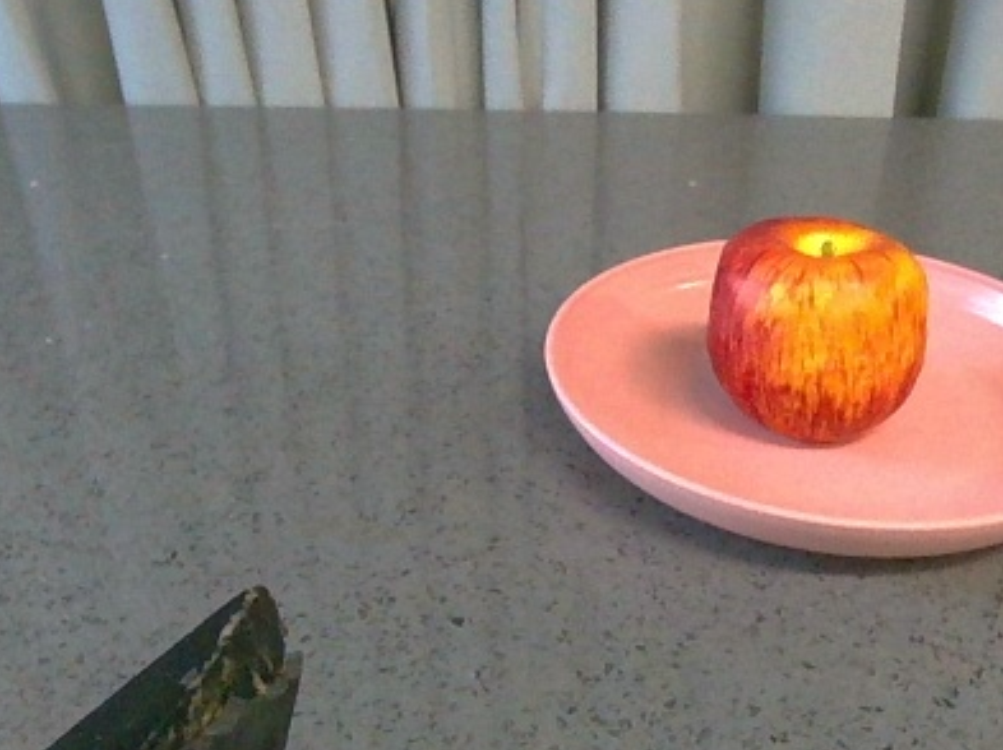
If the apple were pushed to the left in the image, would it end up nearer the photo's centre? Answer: Yes.
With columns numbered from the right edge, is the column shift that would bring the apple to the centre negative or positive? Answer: Positive.
